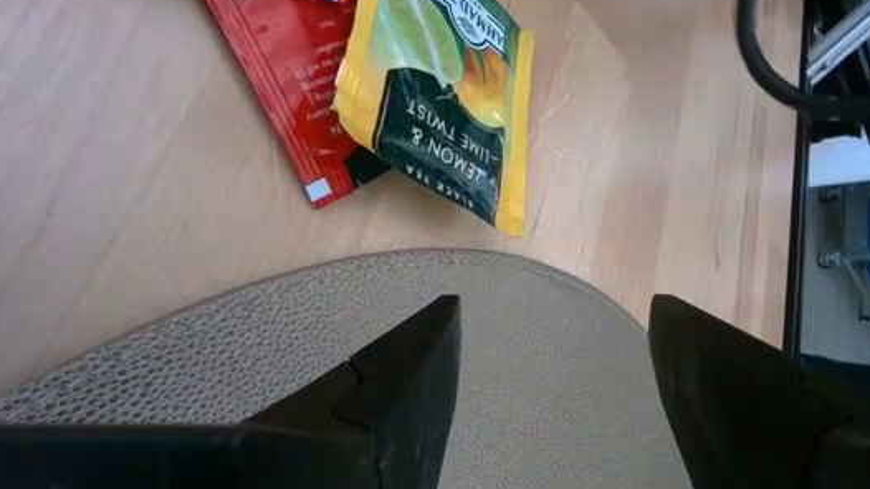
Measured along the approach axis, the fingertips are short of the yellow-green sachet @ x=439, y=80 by 0.046 meters.
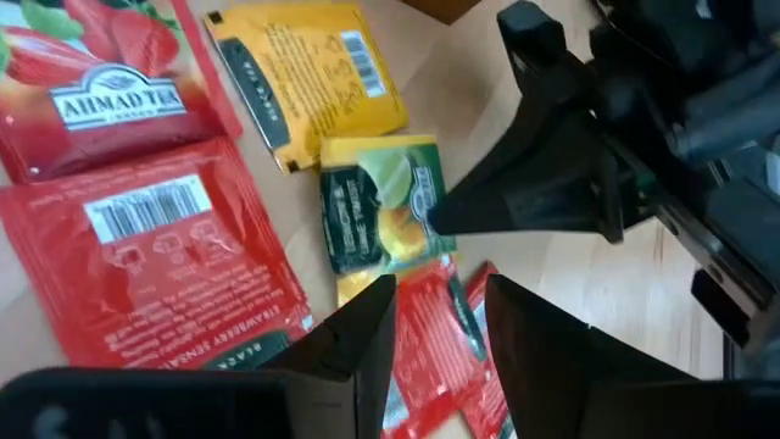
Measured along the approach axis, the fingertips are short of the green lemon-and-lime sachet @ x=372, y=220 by 0.065 meters.
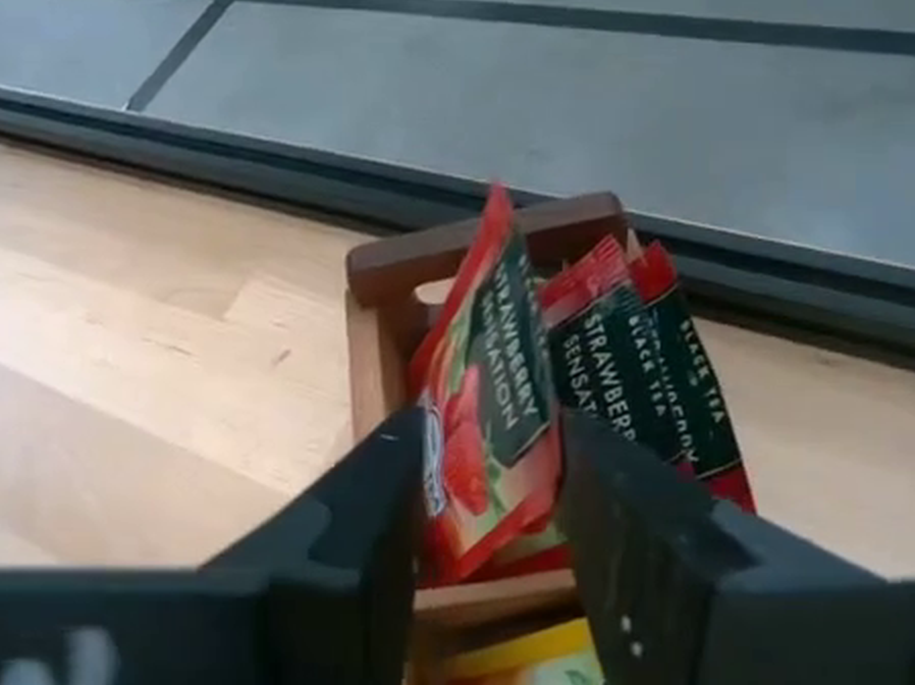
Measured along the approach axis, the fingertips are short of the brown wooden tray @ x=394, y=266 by 0.064 meters.
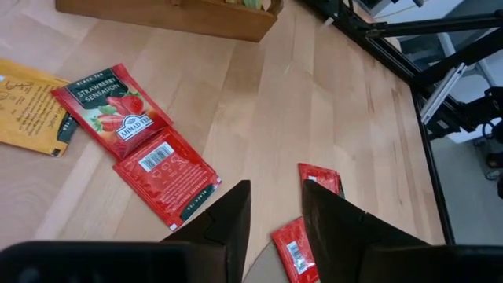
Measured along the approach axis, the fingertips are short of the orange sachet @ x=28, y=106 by 0.089 meters.
